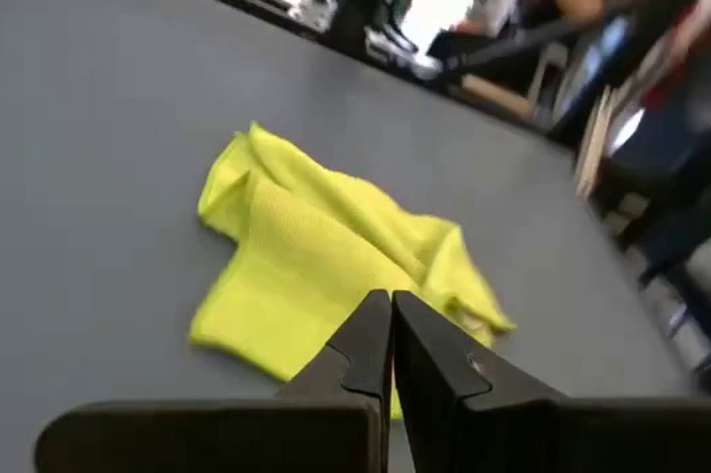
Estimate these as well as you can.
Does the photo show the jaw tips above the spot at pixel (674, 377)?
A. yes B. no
A. yes

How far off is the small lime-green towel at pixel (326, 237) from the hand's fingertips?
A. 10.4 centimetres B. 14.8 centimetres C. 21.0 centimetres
B. 14.8 centimetres

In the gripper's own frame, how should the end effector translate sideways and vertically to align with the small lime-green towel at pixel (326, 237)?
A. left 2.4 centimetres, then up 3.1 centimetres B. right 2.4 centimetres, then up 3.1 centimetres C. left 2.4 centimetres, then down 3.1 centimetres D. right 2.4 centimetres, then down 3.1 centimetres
C. left 2.4 centimetres, then down 3.1 centimetres

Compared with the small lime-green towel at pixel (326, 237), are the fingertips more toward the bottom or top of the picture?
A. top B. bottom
B. bottom

